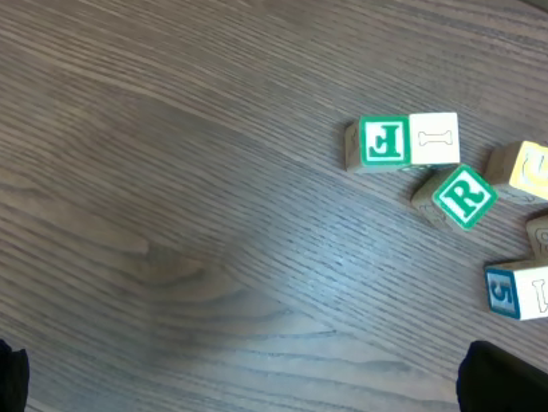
In terms of depth, which comes first from the camera: point [462, 379] or point [370, 243]? Tell me briefly.
Answer:
Point [462, 379].
What distance is point [339, 243] from the camera at? Tell me briefly.
Answer:
29.1 centimeters.
Which is closer: point [382, 364], point [480, 377]? Answer in a sentence.
Answer:
Point [480, 377] is the nearer one.
In this picture, how far from the camera is point [193, 12]? Answer in a sentence.
Answer:
The depth is 28.9 centimeters.
Report the depth value at point [462, 128]. Tell me briefly.
Answer:
Close to 30.7 centimeters.
